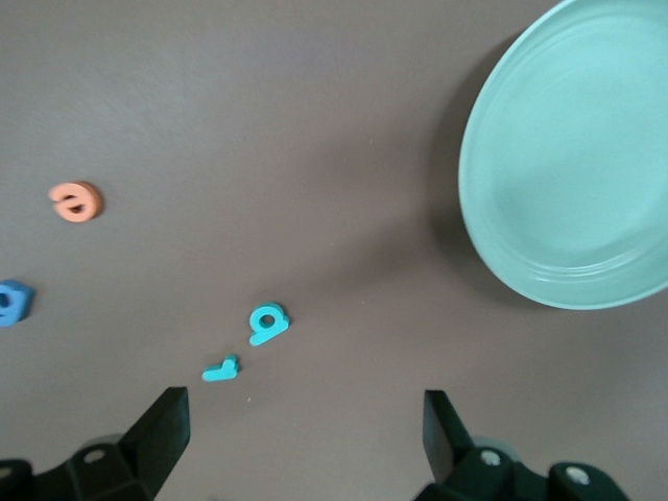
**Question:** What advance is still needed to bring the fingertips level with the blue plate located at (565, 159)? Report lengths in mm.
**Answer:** 113 mm

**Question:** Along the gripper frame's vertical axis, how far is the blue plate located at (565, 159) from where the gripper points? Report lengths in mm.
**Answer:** up 109 mm

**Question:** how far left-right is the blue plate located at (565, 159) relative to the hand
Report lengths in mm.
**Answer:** right 163 mm

